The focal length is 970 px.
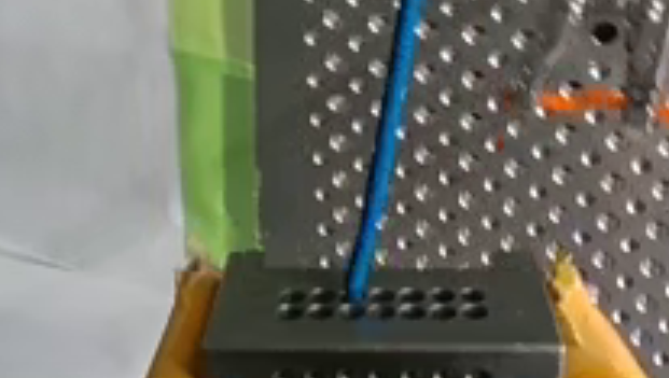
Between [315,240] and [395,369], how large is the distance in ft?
1.18

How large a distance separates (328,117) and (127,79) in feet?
0.34

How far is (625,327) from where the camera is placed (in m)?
0.43

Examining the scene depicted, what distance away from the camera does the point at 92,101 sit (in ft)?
1.57

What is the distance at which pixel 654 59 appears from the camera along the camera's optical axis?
363 mm

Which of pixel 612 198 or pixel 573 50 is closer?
pixel 573 50

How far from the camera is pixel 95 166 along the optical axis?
0.50 m

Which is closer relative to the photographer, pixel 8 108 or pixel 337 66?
pixel 337 66

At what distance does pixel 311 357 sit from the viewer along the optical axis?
0.370 ft

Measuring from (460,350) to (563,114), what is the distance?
29.2 cm

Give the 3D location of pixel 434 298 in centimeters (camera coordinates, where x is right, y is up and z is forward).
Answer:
(1.3, -1.4, 12.2)

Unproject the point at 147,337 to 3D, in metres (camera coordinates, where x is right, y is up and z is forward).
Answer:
(-0.106, -0.084, 0.557)

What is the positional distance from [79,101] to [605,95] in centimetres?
25.5

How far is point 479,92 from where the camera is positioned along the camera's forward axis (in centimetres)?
39.6

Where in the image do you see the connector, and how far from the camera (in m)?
(382, 324), 0.116 m

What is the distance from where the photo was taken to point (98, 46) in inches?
18.08

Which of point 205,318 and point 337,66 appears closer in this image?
point 205,318

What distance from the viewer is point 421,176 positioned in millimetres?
428
